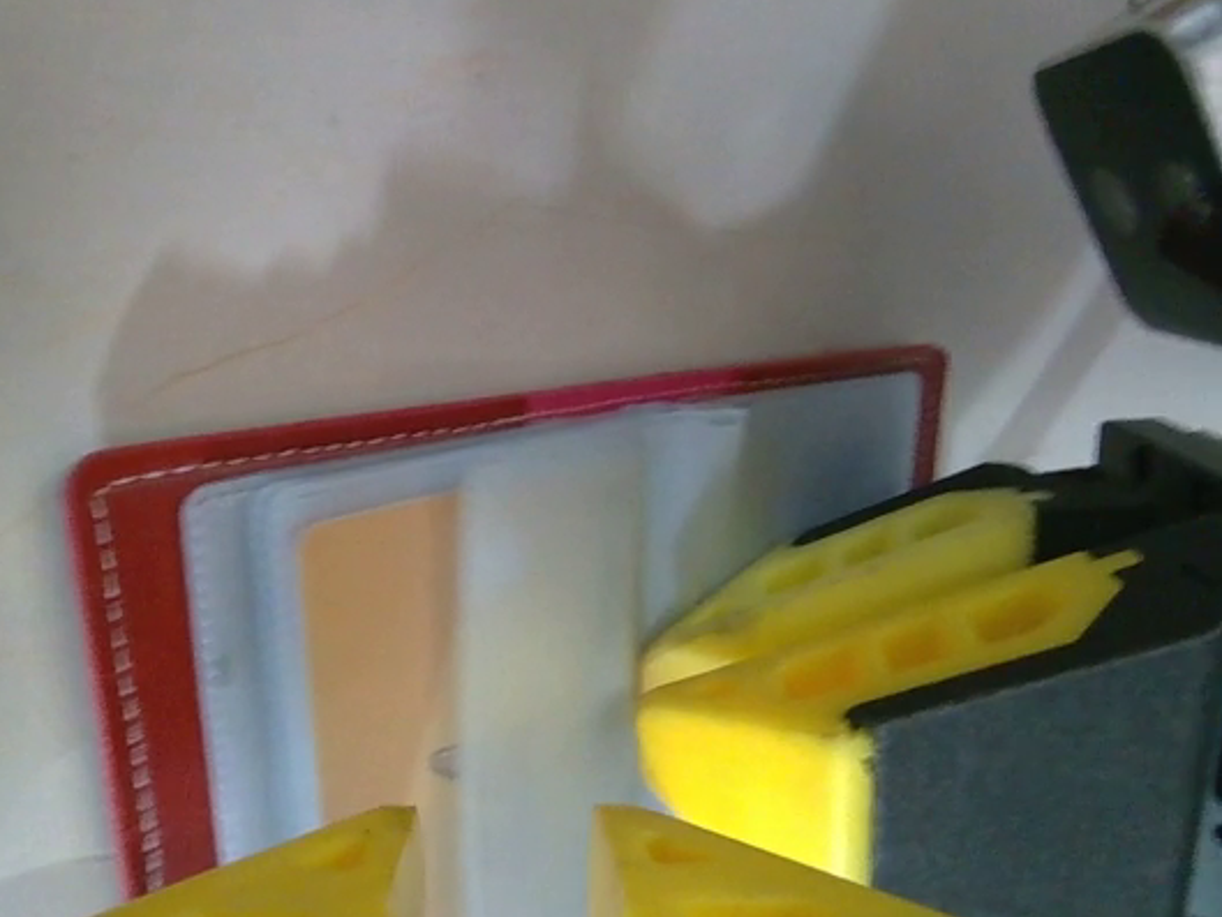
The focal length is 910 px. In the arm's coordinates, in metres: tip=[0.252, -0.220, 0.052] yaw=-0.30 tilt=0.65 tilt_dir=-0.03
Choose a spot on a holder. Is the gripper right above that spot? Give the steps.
Holder: pixel (98, 652)
Going straight down, the gripper lands at: (371, 736)
Gap right in the image ≈ -0.030 m
Gap up in the image ≈ 0.019 m
Image right, in the arm's axes = (cos(yaw), sin(yaw)) = (cos(-0.30), sin(-0.30)) = (0.955, -0.296)
Image up, in the arm's axes = (-sin(yaw), cos(yaw)) = (0.296, 0.955)
Move = gap right × image right + gap up × image up = -0.030 × (0.955, -0.296) + 0.019 × (0.296, 0.955) = (-0.023, 0.027) m
New position = tip + move = (0.252, -0.220) + (-0.023, 0.027) = (0.229, -0.193) m
Distance to move = √((-0.023)² + 0.027²) = 0.035 m
Lined up (within 0.02 m)? 0.035 ≥ 0.02, so no
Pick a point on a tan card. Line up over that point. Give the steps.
Tan card: pixel (370, 652)
Going straight down, the gripper lands at: (371, 736)
Gap right in the image ≈ 0.001 m
Gap up in the image ≈ 0.012 m
Image right, in the arm's axes = (cos(yaw), sin(yaw)) = (cos(-0.30), sin(-0.30)) = (0.955, -0.296)
Image up, in the arm's axes = (-sin(yaw), cos(yaw)) = (0.296, 0.955)
Move = gap right × image right + gap up × image up = 0.001 × (0.955, -0.296) + 0.012 × (0.296, 0.955) = (0.005, 0.011) m
New position = tip + move = (0.252, -0.220) + (0.005, 0.011) = (0.257, -0.209) m
Distance to move = √(0.005² + 0.011²) = 0.012 m
Lined up already (within 0.02 m)? 0.012 < 0.02, so yes
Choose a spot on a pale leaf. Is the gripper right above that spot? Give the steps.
Pale leaf: pixel (534, 652)
Going straight down, the gripper lands at: (371, 736)
Gap right in the image ≈ 0.026 m
Gap up in the image ≈ 0.005 m
Image right, in the arm's axes = (cos(yaw), sin(yaw)) = (cos(-0.30), sin(-0.30)) = (0.955, -0.296)
Image up, in the arm's axes = (-sin(yaw), cos(yaw)) = (0.296, 0.955)
Move = gap right × image right + gap up × image up = 0.026 × (0.955, -0.296) + 0.005 × (0.296, 0.955) = (0.026, -0.003) m
New position = tip + move = (0.252, -0.220) + (0.026, -0.003) = (0.278, -0.223) m
Distance to move = √(0.026² + (-0.003)²) = 0.026 m
Lined up (within 0.02 m)? 0.026 ≥ 0.02, so no
